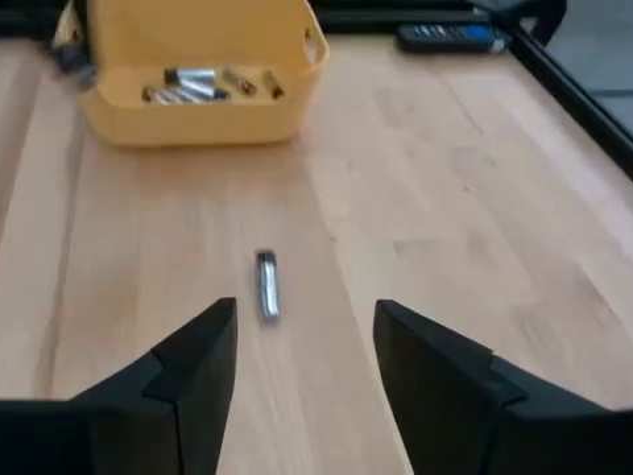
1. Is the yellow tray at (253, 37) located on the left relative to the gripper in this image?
yes
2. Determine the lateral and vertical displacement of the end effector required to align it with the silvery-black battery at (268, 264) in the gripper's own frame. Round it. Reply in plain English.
The alignment correction needed for the silvery-black battery at (268, 264) in the tool frame is 0.01 m left and 0.07 m down.
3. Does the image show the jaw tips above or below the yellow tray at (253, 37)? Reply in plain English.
The jaw tips appear below the yellow tray at (253, 37) in the image.
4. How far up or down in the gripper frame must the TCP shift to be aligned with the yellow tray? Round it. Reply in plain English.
The up/down move of the end effector in its own frame that lines it up with the yellow tray is 0.10 m up.
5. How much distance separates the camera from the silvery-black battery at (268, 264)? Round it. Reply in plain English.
The silvery-black battery at (268, 264) is at a depth of 0.30 m.
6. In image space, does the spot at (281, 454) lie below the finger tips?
Yes.
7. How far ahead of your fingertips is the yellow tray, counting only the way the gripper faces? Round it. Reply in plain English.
Along where the gripper points, the separation between its tips and the yellow tray is 0.37 m.
